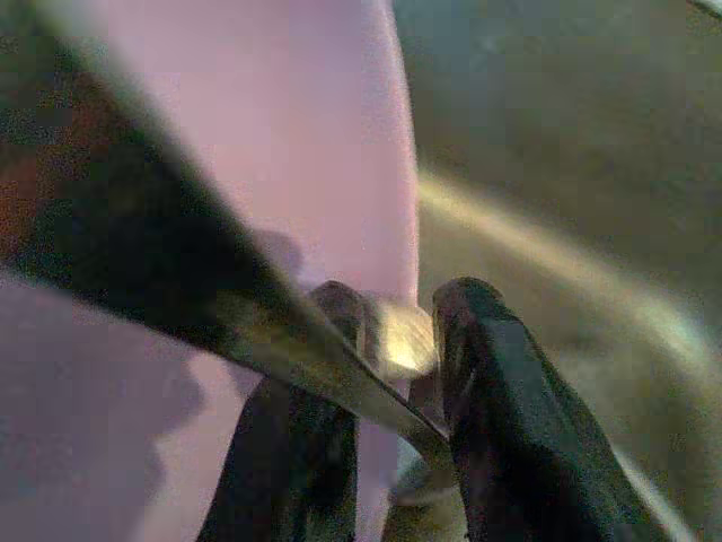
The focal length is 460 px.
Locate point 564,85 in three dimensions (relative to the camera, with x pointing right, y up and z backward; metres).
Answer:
(0.087, 0.076, -0.191)

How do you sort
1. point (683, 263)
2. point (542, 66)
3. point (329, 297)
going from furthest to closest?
point (683, 263)
point (542, 66)
point (329, 297)

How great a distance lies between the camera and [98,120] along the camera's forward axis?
0.086 meters

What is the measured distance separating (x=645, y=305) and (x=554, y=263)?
0.185ft

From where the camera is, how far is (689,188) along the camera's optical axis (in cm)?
20.2

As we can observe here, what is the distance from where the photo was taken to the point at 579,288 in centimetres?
25.8

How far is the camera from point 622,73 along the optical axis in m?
0.179

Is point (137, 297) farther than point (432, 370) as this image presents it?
No

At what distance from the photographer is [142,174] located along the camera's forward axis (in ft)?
0.195

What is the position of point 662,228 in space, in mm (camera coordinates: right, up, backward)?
(150, 18, -223)

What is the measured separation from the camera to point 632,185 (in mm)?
212

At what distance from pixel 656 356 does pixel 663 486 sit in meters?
0.068

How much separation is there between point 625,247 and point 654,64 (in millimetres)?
97

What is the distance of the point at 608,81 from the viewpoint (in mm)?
183

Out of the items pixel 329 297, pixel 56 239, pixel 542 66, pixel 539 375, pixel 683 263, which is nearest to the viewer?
pixel 56 239

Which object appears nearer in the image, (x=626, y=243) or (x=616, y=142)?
(x=616, y=142)

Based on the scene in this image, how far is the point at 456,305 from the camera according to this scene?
8.2 cm

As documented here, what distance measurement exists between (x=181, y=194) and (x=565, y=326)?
0.778 ft

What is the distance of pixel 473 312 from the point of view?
0.077 metres

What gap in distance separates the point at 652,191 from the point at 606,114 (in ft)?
0.153

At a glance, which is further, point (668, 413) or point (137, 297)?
point (668, 413)

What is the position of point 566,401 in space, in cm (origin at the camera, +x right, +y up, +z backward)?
(2.9, -1.9, -6.3)

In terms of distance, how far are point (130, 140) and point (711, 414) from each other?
296 mm
